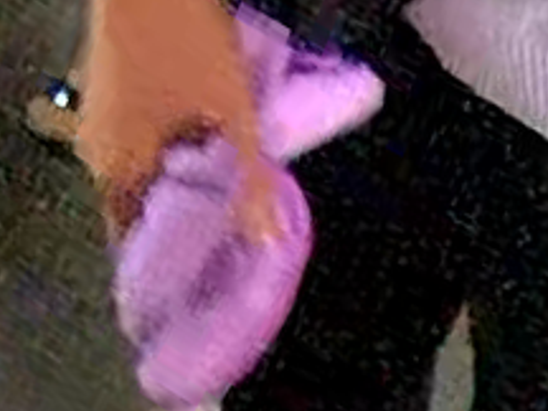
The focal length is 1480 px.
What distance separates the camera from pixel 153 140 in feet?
1.734

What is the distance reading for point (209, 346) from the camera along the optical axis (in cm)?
54.9

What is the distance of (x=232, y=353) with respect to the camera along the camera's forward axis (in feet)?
1.831

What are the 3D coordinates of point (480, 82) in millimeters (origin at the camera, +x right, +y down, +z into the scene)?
(76, -46, 551)

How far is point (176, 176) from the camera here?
1.705ft

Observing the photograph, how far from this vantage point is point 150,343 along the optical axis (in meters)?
0.542

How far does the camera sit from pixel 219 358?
21.81 inches

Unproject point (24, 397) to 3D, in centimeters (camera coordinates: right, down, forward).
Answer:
(-21.5, 16.4, 126.0)

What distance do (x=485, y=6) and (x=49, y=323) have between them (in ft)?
2.858

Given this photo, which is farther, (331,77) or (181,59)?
(331,77)

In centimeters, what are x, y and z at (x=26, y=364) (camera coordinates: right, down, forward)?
(-21.7, 13.9, 128.8)

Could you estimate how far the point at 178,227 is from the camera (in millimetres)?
523

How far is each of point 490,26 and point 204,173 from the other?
111 mm

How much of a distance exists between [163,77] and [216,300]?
3.41 inches

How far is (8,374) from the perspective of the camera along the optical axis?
1.263 meters

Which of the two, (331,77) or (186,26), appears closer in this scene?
(186,26)

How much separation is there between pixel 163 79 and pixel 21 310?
0.804 meters

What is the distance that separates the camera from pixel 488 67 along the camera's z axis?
0.535m

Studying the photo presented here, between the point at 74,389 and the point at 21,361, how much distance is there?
0.173 ft

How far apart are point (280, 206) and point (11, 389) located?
744 millimetres
